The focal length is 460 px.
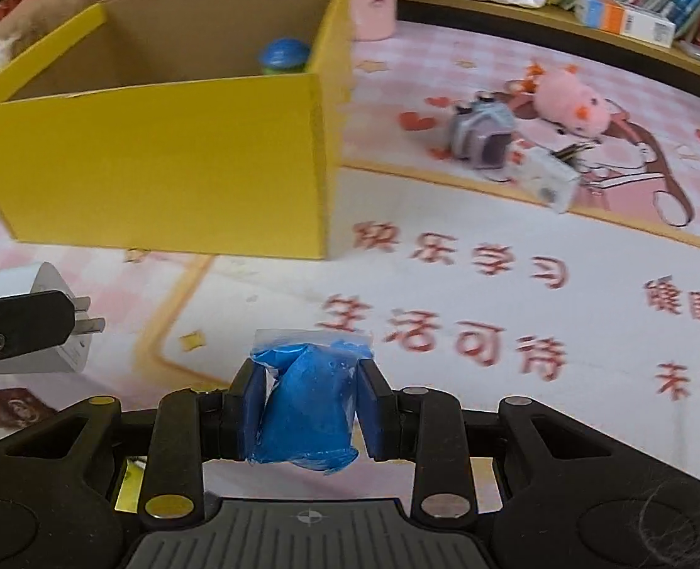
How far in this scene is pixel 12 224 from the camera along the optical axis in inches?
10.89

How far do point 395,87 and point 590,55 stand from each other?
347 mm

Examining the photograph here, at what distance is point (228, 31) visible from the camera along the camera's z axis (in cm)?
36.7

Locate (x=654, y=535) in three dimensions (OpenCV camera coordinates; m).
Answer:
(0.043, 0.035, 0.048)

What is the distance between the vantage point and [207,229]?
0.266 m

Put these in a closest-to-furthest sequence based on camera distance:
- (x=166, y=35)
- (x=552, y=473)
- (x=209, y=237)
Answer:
(x=552, y=473)
(x=209, y=237)
(x=166, y=35)

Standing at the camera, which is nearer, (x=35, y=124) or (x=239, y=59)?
(x=35, y=124)

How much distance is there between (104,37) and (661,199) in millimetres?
527

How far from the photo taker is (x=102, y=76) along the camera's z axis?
0.372 metres

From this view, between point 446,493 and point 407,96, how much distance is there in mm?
419

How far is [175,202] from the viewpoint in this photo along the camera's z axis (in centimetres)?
25.1

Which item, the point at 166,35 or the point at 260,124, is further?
the point at 166,35

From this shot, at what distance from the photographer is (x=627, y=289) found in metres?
0.268

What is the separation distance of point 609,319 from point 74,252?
0.352m

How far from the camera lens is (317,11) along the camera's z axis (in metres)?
0.349

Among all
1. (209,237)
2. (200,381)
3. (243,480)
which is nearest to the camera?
(243,480)

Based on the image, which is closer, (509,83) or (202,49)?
(202,49)

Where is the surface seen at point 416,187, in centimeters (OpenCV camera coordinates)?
(4.8, -6.9, 32.9)

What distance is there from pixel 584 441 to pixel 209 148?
0.683 ft

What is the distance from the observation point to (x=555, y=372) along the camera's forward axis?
0.232 meters

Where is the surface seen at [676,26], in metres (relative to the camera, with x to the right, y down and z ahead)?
(0.512, -0.377, 0.504)

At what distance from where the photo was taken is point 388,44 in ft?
1.705

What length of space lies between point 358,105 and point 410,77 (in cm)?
8.9
